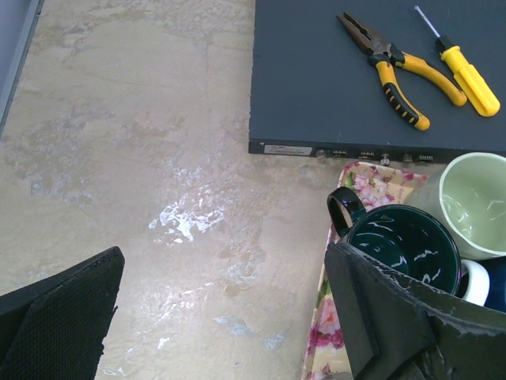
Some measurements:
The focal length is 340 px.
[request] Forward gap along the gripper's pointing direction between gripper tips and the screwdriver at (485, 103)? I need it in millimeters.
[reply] 211 millimeters
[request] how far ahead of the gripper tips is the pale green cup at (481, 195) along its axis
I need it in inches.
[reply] 5 inches
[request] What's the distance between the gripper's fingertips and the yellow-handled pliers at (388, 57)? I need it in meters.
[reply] 0.31 meters
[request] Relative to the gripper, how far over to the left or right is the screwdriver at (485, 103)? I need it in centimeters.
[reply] Right 25 centimeters
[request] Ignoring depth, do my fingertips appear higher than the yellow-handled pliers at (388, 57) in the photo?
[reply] No
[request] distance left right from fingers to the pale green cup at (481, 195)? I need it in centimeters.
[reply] Right 23 centimeters
